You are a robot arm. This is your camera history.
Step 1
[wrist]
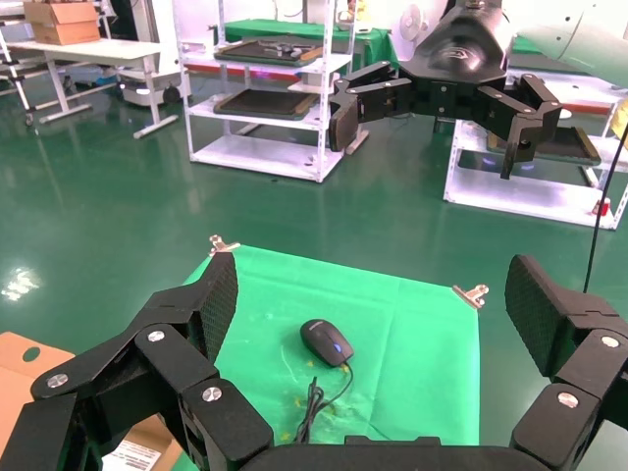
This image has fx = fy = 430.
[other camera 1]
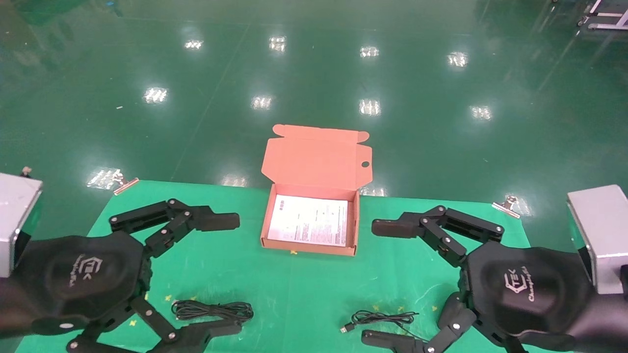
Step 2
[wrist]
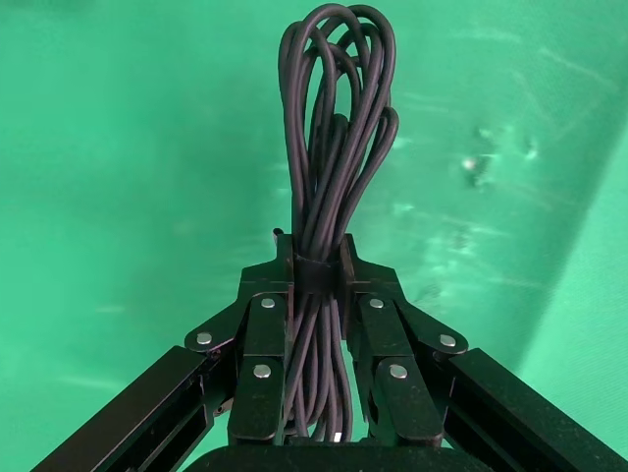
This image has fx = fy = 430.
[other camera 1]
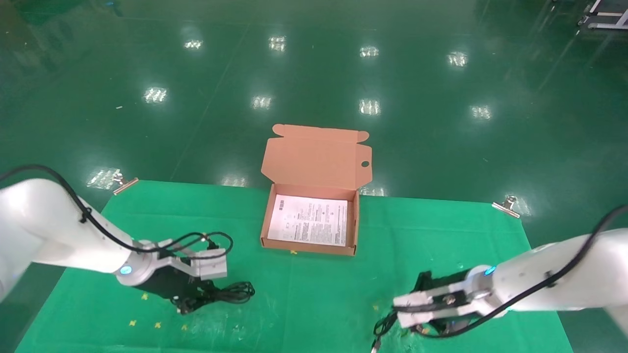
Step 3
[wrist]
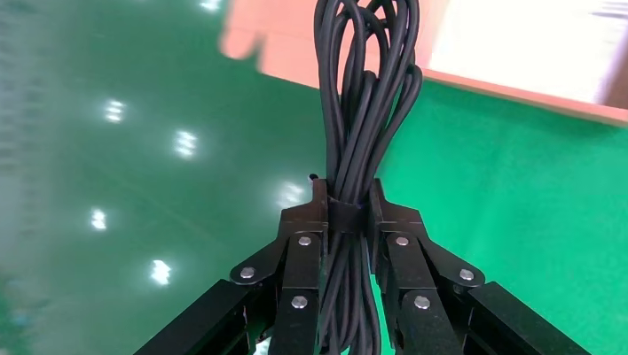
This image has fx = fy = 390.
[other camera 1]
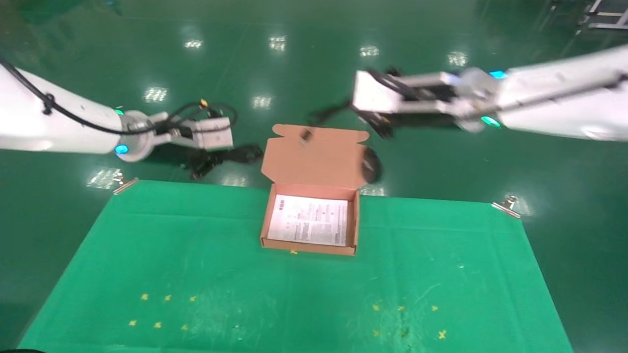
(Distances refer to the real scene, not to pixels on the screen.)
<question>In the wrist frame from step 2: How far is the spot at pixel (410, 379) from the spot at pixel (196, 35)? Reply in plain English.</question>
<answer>About 16.7 cm.</answer>
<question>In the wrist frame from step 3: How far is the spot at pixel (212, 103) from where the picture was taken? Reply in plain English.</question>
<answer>It's 48.0 cm away.</answer>
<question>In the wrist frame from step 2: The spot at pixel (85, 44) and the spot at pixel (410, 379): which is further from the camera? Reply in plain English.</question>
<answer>The spot at pixel (85, 44) sits farther back.</answer>
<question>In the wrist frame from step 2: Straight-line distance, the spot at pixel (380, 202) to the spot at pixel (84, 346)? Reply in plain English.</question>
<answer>They're about 16.4 cm apart.</answer>
